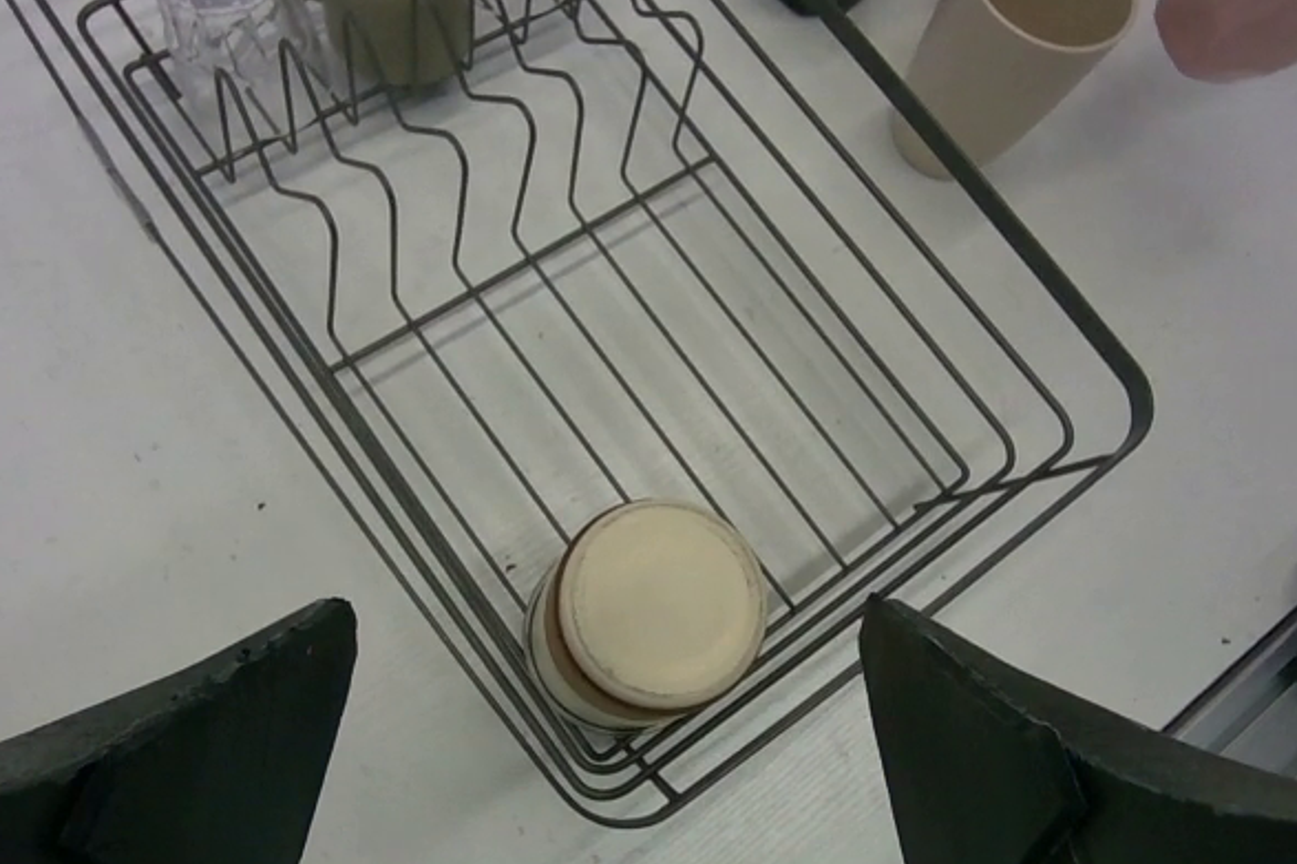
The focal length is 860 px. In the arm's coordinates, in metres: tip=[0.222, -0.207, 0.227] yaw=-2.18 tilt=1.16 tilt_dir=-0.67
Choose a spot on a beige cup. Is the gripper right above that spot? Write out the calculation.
Beige cup: at (381, 16)
Where the gripper would land: (551, 728)
Offset right in the picture ~ -0.082 m
Offset up in the picture ~ 0.284 m
Picture right, in the arm's axes = (cos(yaw), sin(yaw)) = (cos(-2.18), sin(-2.18)) = (-0.572, -0.820)
Picture up, in the arm's axes = (-sin(yaw), cos(yaw)) = (0.820, -0.572)
Move = offset right * picture right + offset up * picture up = -0.082 * (-0.572, -0.820) + 0.284 * (0.820, -0.572) = (0.280, -0.095) m
New position = tip + move = (0.222, -0.207) + (0.280, -0.095) = (0.502, -0.302) m
Length of the move = sqrt(0.280**2 + (-0.095)**2) = 0.296 m
Lined up (within 0.02 m)? 0.296 >= 0.02, so no
